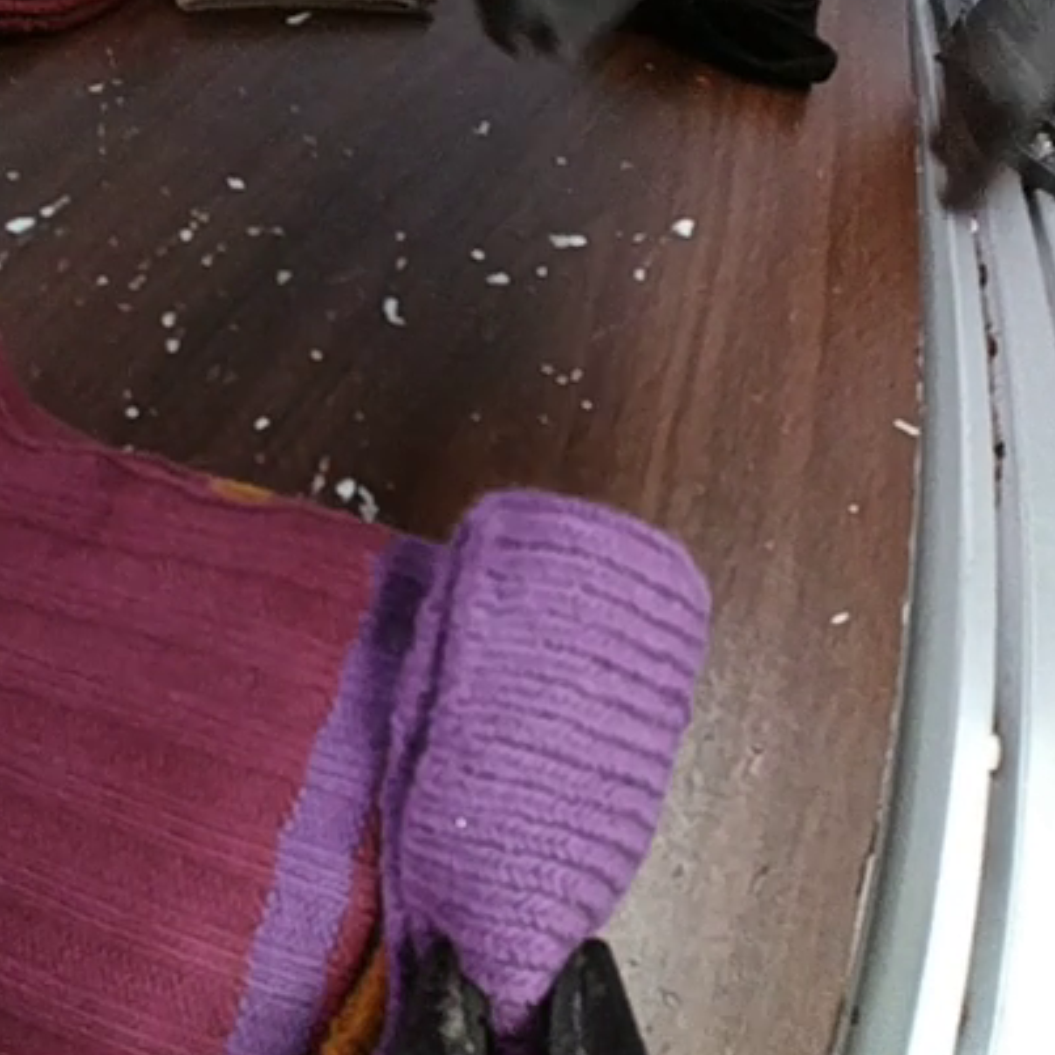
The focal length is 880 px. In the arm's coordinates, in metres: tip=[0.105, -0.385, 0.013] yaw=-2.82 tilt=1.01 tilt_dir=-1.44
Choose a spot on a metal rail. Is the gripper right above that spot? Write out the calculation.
Metal rail: pixel (1035, 661)
Spot straight below the gripper: (515, 977)
Offset right in the picture ≈ 0.114 m
Offset up in the picture ≈ 0.055 m
Picture right, in the arm's axes = (cos(yaw), sin(yaw)) = (cos(-2.82), sin(-2.82)) = (-0.949, -0.316)
Picture up, in the arm's axes = (-sin(yaw), cos(yaw)) = (0.316, -0.949)
Move = offset right × picture right + offset up × picture up = 0.114 × (-0.949, -0.316) + 0.055 × (0.316, -0.949) = (-0.091, -0.088) m
Goal = tip + move = (0.105, -0.385) + (-0.091, -0.088) = (0.014, -0.473) m
Distance to move = √((-0.091)² + (-0.088)²) = 0.127 m
Lined up (within 0.02 m)? 0.127 ≥ 0.02, so no
